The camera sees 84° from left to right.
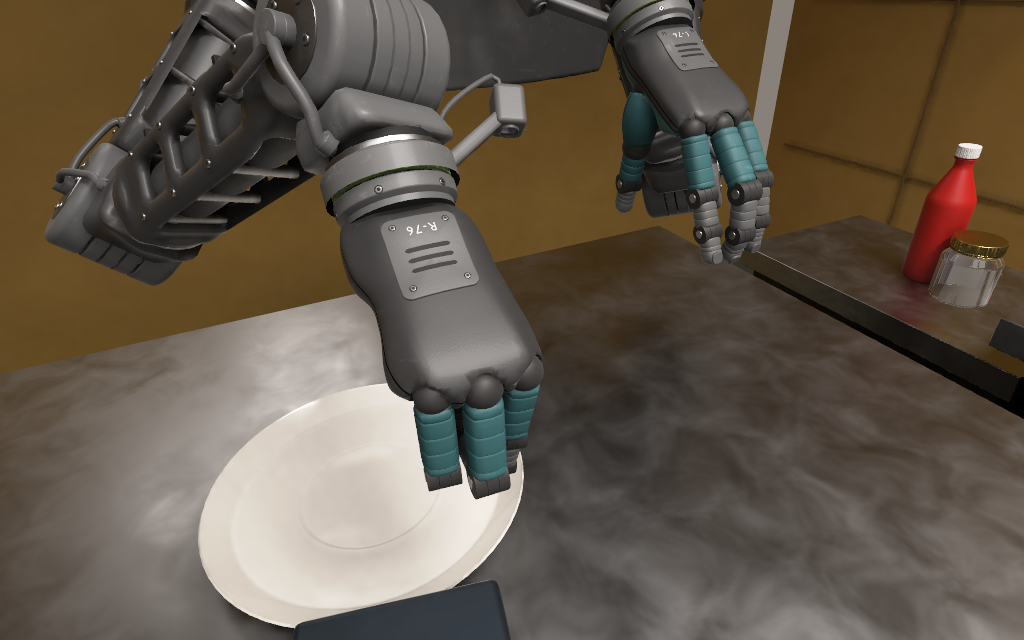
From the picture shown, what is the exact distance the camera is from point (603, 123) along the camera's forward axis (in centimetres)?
251.3

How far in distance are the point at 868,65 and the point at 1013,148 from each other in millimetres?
624

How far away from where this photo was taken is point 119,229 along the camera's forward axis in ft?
1.335

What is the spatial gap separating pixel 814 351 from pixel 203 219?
618 mm

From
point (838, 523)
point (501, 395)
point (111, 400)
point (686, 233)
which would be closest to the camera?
point (501, 395)

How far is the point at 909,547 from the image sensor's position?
1.397 ft

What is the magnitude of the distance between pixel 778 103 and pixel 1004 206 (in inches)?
41.56

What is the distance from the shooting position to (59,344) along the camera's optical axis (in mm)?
2034

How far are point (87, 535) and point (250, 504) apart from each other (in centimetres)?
13.2

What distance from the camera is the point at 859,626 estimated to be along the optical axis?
0.377 metres

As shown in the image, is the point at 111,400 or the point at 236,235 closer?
the point at 111,400

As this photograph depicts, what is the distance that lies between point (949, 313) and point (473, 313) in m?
0.927

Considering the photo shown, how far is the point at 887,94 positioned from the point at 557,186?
1.324 m

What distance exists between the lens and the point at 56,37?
1.661 metres

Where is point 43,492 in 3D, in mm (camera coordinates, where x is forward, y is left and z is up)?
(511, 417, -154)

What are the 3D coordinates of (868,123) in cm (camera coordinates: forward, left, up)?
(231.5, -143.8, 79.3)

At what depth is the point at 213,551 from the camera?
42.7cm

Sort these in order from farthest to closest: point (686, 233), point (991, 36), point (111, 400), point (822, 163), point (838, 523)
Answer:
point (686, 233), point (822, 163), point (991, 36), point (111, 400), point (838, 523)

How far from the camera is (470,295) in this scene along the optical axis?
0.800ft

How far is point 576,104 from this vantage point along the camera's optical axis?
2420 millimetres

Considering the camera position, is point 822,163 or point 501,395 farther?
point 822,163

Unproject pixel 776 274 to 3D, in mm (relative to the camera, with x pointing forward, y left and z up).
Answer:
(1059, -488, 84)

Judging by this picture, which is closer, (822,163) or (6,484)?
(6,484)
